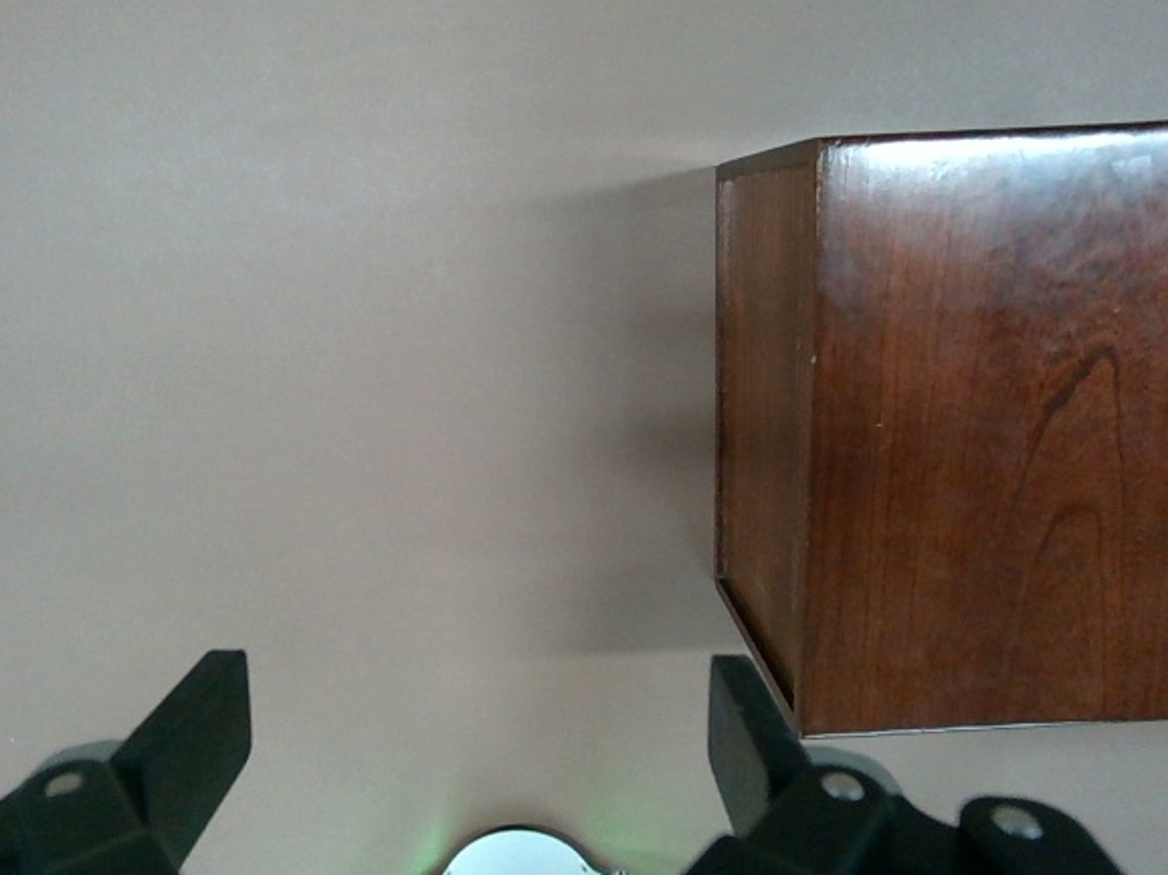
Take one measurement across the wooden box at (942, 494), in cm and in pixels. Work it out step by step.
True size ≈ 33.9 cm
Edge pixels: (942, 134), (942, 726)
Apparent size = 726 - 134 = 592 px
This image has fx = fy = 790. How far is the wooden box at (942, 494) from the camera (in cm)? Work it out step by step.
Distance = focal length × true size / apparent size = 790 × 33.9 / 592 = 45.2 cm
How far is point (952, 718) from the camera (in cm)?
46.3
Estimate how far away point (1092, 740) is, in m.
0.713
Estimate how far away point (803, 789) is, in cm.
10.7
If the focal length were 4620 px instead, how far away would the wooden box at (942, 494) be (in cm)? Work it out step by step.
Distance = focal length × true size / apparent size = 4620 × 33.9 / 592 = 264.6 cm
